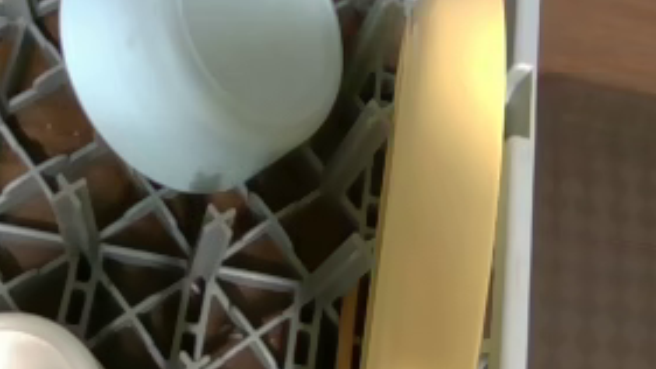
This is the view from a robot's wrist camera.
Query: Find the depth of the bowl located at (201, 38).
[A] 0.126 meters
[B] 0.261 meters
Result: B
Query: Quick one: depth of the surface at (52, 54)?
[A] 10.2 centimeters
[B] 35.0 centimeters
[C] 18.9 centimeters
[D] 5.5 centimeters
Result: B
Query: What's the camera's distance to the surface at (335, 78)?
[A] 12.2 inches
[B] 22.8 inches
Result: A
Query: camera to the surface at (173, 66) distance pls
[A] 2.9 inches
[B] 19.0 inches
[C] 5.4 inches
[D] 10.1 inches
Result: D
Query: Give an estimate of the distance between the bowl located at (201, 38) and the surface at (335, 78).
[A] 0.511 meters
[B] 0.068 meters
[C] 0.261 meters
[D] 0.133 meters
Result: B
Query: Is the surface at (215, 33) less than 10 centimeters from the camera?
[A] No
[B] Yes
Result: A
